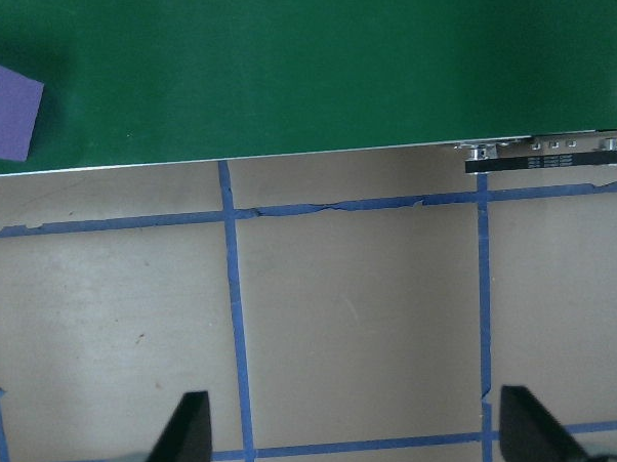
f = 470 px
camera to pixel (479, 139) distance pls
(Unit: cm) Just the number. 36
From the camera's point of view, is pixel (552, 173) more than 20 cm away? Yep.
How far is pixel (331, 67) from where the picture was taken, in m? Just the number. 0.36
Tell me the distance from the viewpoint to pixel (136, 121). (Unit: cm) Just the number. 37
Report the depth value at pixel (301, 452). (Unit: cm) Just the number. 48
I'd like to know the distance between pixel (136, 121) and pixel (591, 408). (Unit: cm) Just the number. 50
